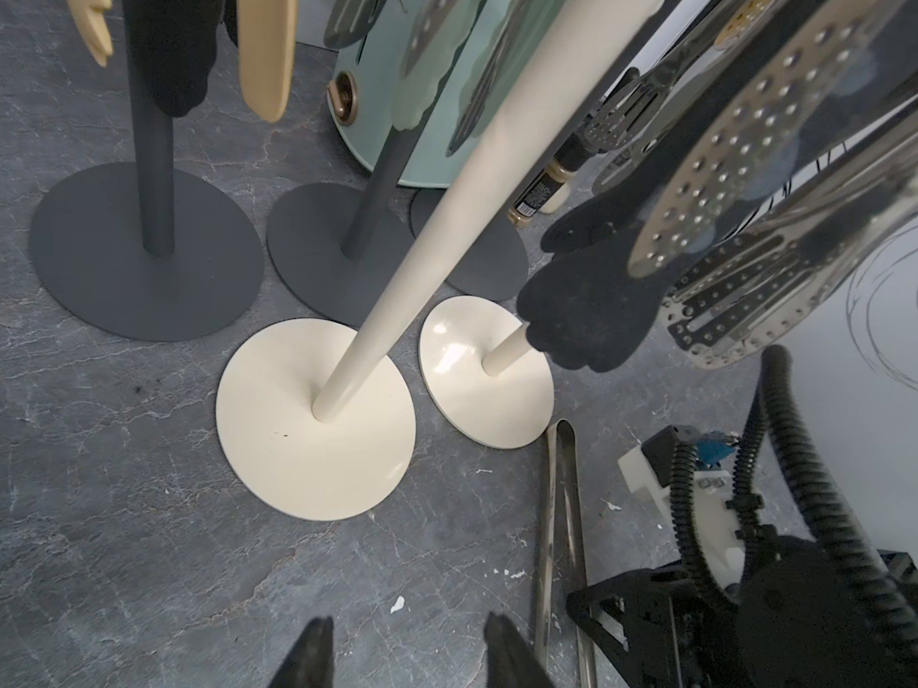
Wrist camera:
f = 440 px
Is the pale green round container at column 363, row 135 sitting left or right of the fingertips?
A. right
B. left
B. left
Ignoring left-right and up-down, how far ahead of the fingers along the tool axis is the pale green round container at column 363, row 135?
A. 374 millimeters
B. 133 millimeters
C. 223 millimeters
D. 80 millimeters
A. 374 millimeters
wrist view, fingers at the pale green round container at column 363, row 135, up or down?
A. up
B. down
A. up
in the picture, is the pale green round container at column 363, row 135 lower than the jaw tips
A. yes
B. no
B. no
